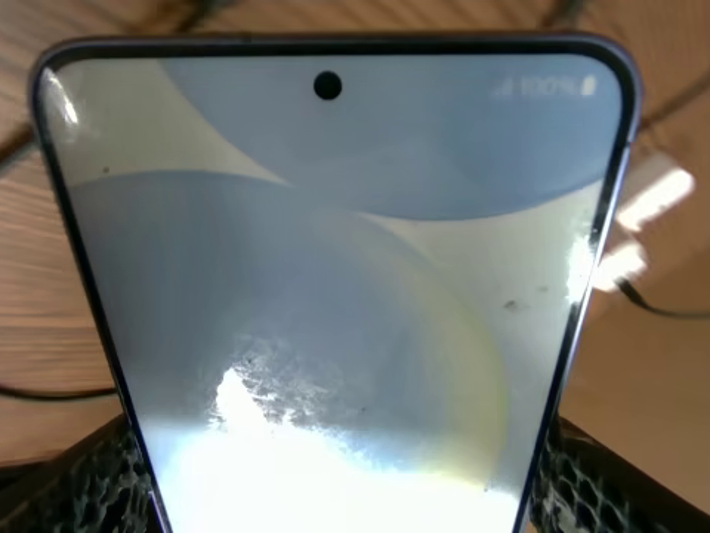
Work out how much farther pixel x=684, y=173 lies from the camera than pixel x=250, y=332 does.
about 281 millimetres
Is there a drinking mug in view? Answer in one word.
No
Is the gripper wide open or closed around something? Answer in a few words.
Closed around the phone
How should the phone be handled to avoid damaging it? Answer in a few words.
Grip its edges gently
